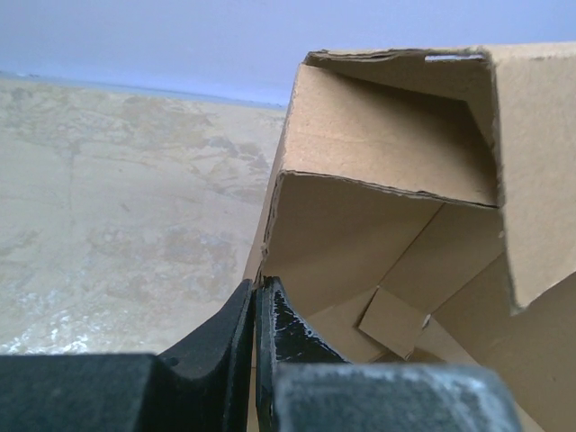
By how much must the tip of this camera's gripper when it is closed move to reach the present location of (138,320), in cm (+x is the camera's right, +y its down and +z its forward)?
(-12.2, 6.7, 18.9)

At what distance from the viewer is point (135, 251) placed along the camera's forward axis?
1.226 ft

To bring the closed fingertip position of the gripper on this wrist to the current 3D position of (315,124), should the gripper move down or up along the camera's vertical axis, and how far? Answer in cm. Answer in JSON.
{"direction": "up", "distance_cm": 5.4}

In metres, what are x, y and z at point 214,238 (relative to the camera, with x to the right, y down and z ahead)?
(-0.078, 0.024, 0.407)

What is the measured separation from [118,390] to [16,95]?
53.9cm

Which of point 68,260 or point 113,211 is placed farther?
point 113,211

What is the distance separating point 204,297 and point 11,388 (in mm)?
344

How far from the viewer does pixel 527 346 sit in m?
0.29

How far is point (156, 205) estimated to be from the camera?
1.348ft

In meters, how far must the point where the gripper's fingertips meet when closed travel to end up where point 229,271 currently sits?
0.25

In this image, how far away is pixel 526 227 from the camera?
0.11 metres

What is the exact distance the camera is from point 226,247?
1.326 ft

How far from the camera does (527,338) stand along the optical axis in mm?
293

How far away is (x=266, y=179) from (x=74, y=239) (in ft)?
0.72

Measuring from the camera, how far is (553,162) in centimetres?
11.4

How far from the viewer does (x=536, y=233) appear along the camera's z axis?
0.12m

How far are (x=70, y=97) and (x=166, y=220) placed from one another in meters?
0.22

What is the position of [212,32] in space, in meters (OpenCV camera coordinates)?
(-0.098, -0.238, 0.500)

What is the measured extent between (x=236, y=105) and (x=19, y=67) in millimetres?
280

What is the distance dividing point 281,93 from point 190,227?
282 millimetres

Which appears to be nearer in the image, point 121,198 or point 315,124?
point 315,124

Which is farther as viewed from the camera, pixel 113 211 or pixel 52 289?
pixel 113 211

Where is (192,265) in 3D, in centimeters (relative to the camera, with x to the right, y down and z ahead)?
(-9.5, 4.9, 38.1)

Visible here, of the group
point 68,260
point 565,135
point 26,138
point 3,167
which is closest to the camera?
point 565,135

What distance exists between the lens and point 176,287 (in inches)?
14.35

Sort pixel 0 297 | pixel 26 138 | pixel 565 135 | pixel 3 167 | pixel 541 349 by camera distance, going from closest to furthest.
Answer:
pixel 565 135 < pixel 541 349 < pixel 0 297 < pixel 3 167 < pixel 26 138

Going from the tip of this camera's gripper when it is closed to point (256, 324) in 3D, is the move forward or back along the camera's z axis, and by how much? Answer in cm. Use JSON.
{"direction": "back", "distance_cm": 3.6}
